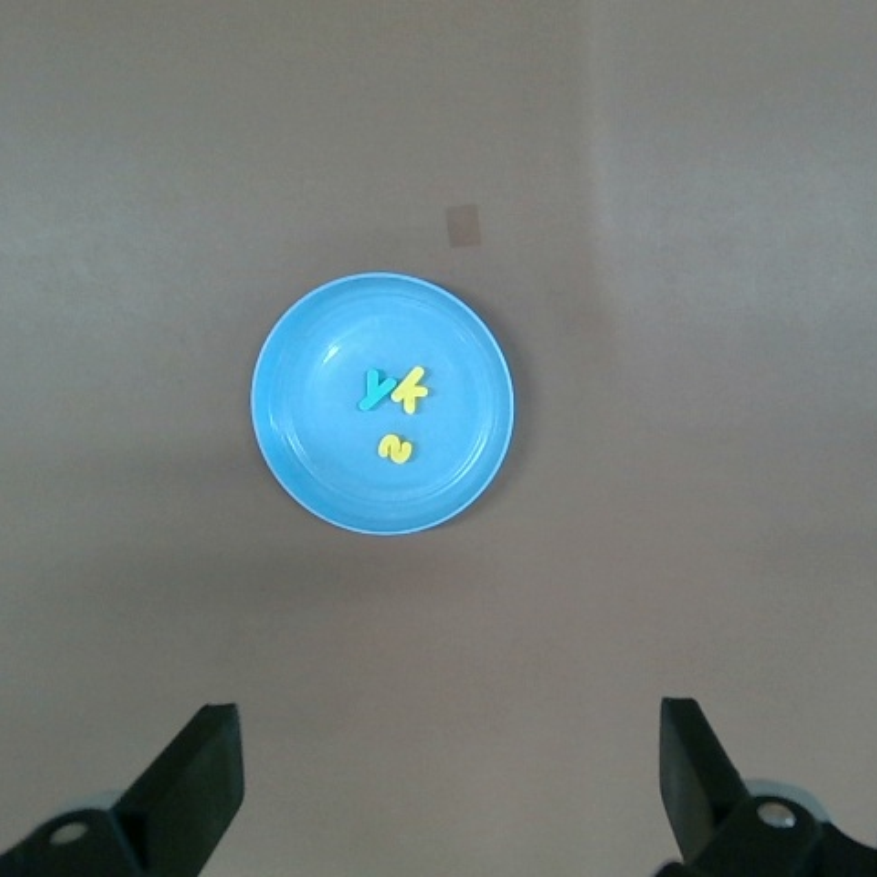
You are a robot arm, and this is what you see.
1. How far should the end effector advance along its axis to be level with the blue plate at (324, 415) (centimetres)? Roughly is fine.
39 cm
2. image from the wrist: is it up or down to get on the blue plate at (324, 415)
Up
3. What is the lateral distance, with direction, from the gripper tips to the blue plate at (324, 415) (centimetres)? Roughly is fine.
Left: 13 cm
